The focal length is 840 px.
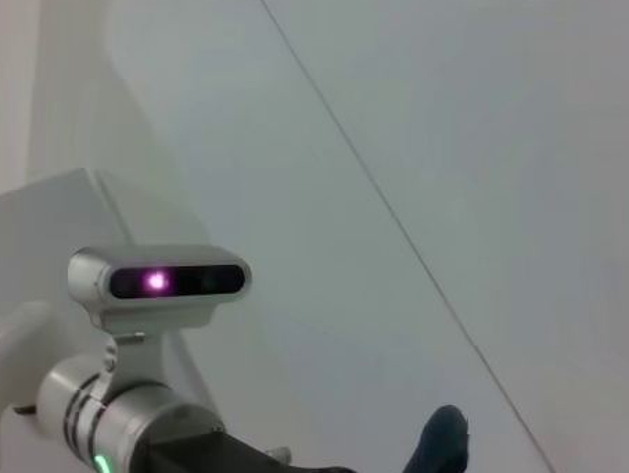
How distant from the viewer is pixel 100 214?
161.4cm

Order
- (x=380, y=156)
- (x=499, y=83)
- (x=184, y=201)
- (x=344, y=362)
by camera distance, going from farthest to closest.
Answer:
(x=184, y=201)
(x=344, y=362)
(x=380, y=156)
(x=499, y=83)

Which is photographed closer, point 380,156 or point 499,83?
point 499,83

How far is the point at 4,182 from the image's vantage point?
7.444ft

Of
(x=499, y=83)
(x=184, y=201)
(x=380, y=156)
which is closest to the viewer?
(x=499, y=83)

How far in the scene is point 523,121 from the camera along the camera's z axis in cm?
62.8

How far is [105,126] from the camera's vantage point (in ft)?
4.78

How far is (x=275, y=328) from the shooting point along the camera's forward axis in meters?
1.08

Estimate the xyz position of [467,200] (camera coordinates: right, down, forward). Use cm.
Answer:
(12.8, -3.0, 70.7)

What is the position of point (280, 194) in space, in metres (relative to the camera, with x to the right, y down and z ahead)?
(-0.039, -0.048, 0.959)

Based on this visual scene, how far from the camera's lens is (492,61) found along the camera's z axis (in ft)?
2.08

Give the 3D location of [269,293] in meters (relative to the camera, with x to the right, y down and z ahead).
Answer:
(-0.057, 0.073, 1.065)

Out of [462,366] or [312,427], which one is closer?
[462,366]

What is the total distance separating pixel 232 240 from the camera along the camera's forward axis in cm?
110.5

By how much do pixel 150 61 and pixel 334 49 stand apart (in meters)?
0.43

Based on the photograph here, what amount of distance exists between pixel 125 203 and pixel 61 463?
0.47 m

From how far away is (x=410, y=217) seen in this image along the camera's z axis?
30.54 inches

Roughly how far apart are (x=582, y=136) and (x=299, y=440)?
2.248 feet

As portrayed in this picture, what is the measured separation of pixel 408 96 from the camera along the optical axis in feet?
2.38

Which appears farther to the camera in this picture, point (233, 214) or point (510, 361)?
point (233, 214)

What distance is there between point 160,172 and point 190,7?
1.292ft

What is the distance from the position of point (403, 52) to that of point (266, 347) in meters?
0.54

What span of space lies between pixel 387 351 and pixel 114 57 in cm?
65.1
